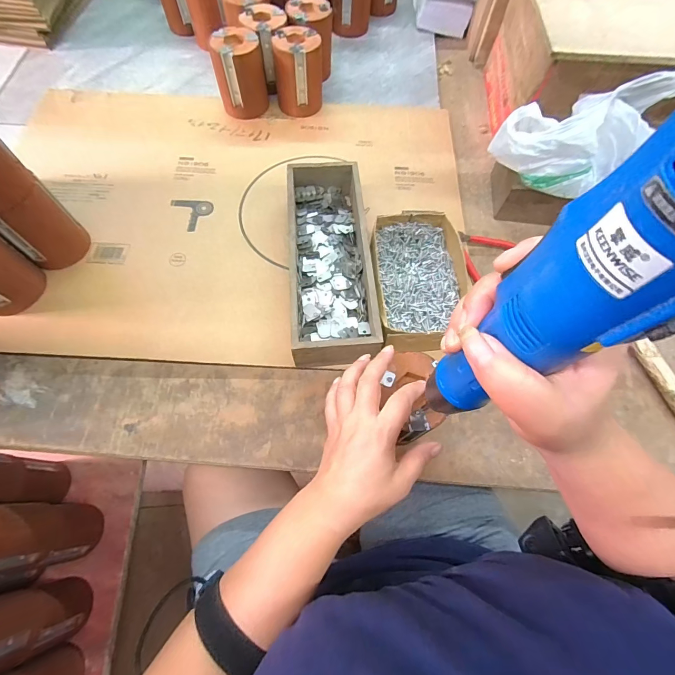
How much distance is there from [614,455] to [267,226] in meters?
0.474

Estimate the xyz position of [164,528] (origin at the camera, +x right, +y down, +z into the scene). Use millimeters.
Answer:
(-346, 381, 699)

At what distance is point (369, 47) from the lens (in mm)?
717

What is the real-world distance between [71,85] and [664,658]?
39.03 inches

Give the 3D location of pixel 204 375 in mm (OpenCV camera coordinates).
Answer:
(-166, 47, 439)

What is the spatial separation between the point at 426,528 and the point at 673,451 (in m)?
0.303

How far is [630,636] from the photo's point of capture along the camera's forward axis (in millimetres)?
157

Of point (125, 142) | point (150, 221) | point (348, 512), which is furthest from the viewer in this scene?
point (125, 142)

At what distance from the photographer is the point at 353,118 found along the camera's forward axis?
62.3 cm

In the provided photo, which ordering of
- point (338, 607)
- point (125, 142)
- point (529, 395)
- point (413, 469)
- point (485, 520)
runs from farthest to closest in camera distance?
1. point (125, 142)
2. point (485, 520)
3. point (413, 469)
4. point (338, 607)
5. point (529, 395)

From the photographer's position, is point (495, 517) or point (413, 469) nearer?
point (413, 469)

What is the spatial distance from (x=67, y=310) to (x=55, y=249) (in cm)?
8.2

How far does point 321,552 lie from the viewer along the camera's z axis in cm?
24.9

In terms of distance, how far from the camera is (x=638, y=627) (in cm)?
16.2

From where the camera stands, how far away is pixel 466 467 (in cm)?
40.0

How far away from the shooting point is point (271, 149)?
59.0 cm

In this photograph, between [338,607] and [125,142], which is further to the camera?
[125,142]

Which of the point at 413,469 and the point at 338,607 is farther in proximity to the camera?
the point at 413,469

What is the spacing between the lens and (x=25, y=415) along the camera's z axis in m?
0.409

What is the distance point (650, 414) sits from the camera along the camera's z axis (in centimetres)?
42.9

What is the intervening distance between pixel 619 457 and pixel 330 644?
178mm

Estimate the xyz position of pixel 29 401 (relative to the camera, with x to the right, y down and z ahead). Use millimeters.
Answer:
(-366, 76, 417)

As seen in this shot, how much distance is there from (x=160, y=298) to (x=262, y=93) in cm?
40.2
